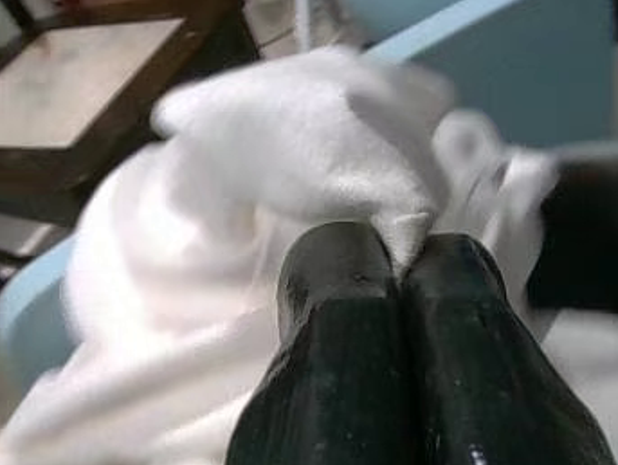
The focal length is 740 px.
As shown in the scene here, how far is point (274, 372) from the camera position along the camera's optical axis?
0.070m

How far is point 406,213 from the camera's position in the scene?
90 millimetres

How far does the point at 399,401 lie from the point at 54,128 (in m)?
0.878

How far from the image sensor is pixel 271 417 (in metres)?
0.064

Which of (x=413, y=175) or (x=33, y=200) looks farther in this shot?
(x=33, y=200)

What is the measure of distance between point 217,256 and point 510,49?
1.064ft

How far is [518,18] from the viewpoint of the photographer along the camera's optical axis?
1.316ft

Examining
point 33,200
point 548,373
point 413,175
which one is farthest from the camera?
point 33,200

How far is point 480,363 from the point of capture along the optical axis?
66mm

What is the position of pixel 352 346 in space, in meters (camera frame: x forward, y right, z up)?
(0.067, 0.004, -0.010)

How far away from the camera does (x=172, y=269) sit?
0.465 ft

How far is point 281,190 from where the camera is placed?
0.103 m

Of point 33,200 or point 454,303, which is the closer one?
point 454,303

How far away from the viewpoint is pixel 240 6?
38.54 inches

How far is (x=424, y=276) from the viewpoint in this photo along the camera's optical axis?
0.266 ft

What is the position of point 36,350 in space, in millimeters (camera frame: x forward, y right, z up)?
(349, -127, -55)

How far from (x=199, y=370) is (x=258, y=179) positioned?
0.042m

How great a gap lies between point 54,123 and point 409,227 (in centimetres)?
86.2

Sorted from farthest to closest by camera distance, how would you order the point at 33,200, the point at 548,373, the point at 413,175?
the point at 33,200 > the point at 413,175 > the point at 548,373

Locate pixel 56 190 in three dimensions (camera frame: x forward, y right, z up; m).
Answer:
(0.793, -0.269, 0.045)

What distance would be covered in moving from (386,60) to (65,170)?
0.525 meters
